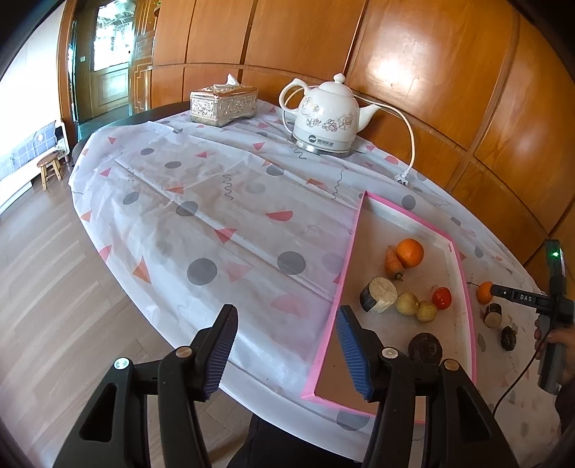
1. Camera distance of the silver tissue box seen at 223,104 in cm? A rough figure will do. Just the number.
45
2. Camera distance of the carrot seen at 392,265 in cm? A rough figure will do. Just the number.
24
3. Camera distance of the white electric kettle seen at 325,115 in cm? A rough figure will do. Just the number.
40
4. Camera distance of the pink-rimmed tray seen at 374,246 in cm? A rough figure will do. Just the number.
28
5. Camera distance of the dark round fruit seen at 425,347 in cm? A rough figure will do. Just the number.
17
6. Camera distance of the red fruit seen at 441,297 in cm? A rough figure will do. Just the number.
22
